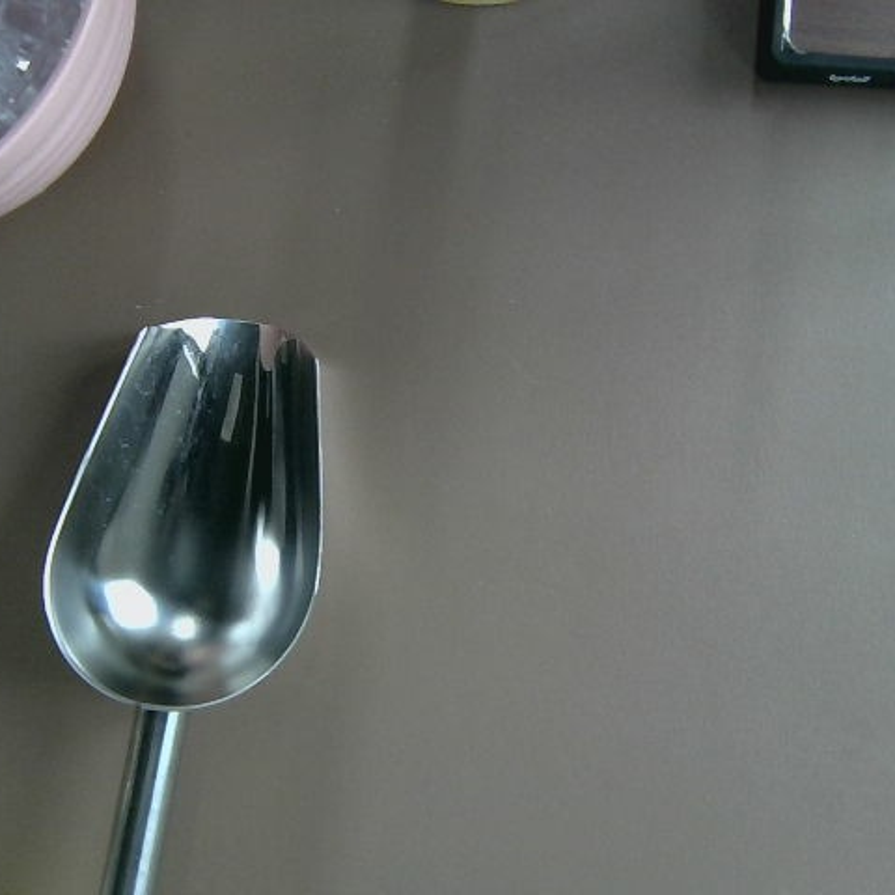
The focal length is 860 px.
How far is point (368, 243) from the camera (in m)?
0.348
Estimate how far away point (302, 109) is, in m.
0.350
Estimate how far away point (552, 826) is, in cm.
34.4
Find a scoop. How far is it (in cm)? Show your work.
Position in the image: (187, 543)
Edges: (47, 554), (288, 651)
Apparent size = √((288 - 47)² + (651 - 554)²) = 260 px
True size ≈ 9.3 cm
Depth = focal length · true size / apparent size = 860 · 9.3 / 260 = 30.8 cm
